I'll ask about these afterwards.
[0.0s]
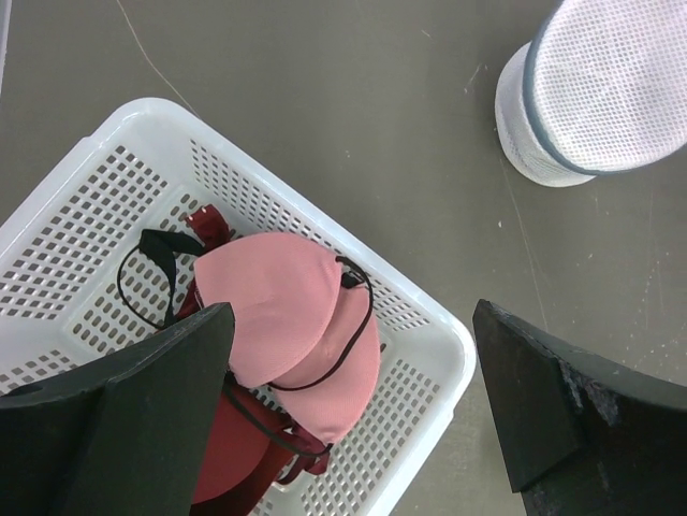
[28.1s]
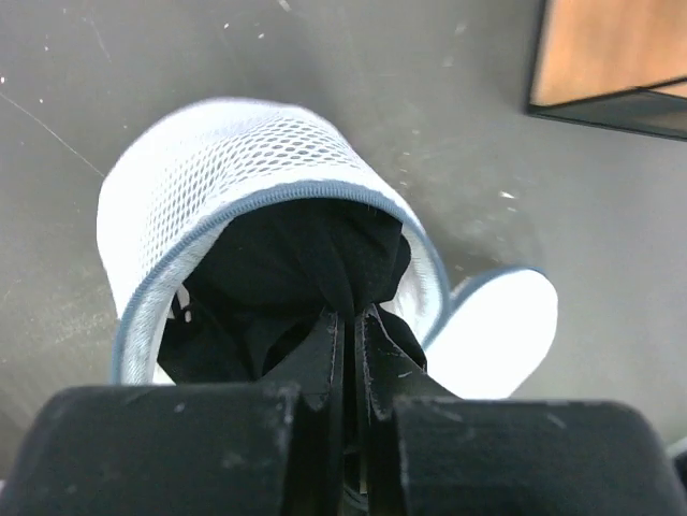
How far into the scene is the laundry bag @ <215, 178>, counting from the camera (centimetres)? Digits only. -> 13.0
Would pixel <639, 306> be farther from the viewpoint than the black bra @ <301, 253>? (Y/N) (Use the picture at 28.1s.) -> Y
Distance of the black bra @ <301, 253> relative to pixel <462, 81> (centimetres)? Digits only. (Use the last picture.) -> 22.1
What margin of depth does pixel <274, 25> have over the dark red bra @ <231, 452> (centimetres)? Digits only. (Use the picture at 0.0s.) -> 13.2
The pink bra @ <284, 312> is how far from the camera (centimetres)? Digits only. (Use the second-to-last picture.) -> 35.1
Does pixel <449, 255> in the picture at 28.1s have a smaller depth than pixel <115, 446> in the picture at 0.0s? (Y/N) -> N
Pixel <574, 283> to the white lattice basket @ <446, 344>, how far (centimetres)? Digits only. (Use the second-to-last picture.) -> 21.5
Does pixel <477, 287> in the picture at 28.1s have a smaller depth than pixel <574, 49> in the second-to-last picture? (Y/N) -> Y
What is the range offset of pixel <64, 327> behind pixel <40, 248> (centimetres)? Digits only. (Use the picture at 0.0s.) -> 6.9
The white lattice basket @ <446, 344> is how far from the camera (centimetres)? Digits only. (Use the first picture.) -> 34.8
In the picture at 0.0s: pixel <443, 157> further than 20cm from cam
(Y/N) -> Y
